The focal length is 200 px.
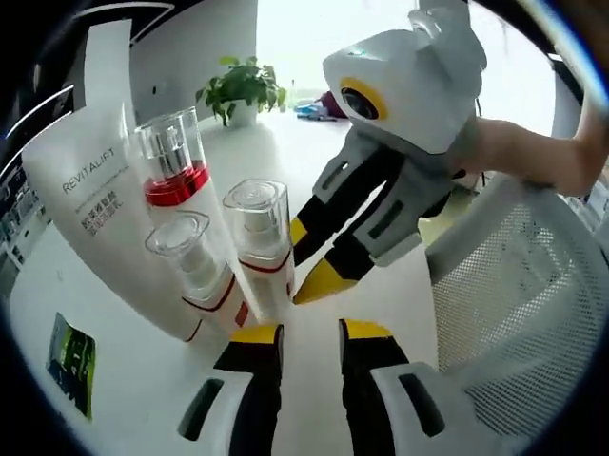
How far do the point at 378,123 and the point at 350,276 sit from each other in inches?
3.46

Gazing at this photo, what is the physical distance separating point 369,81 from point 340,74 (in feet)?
0.061

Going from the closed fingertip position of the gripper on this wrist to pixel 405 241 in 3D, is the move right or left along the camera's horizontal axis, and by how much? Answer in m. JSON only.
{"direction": "right", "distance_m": 0.055}

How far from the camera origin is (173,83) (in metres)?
1.777

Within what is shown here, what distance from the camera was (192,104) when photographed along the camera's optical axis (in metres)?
2.023

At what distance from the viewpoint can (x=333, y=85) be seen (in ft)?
0.283

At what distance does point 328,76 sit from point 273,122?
0.864 m

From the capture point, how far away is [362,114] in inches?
3.49

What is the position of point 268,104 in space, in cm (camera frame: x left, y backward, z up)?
(18.3, -78.4, 56.7)

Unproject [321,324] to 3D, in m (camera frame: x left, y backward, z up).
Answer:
(-0.011, -0.164, -0.086)

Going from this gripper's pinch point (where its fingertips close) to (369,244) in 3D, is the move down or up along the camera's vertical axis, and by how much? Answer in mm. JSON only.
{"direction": "up", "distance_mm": 41}

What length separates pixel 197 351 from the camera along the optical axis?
0.133m

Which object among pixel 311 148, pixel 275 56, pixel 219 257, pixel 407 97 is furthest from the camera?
pixel 275 56

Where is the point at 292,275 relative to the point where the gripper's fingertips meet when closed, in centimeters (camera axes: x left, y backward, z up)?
(0.9, -1.5, 1.7)

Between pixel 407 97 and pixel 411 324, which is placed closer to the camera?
pixel 407 97

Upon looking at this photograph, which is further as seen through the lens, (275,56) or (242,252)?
(275,56)

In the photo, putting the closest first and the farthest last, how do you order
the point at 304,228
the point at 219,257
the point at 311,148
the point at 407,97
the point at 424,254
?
the point at 407,97, the point at 219,257, the point at 304,228, the point at 424,254, the point at 311,148

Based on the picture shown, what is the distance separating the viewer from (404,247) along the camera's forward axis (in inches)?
4.08

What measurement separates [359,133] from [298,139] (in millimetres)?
499

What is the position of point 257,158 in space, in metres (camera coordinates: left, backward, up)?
(0.124, -0.455, 0.168)

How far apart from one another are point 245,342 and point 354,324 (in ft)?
0.182

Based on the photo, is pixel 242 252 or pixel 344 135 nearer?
pixel 242 252

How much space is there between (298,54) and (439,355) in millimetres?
2568

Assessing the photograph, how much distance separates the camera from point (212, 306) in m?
0.087

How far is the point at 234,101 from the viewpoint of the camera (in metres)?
0.668

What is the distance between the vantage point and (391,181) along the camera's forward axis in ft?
0.369

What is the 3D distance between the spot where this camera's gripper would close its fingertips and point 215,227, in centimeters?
8.0
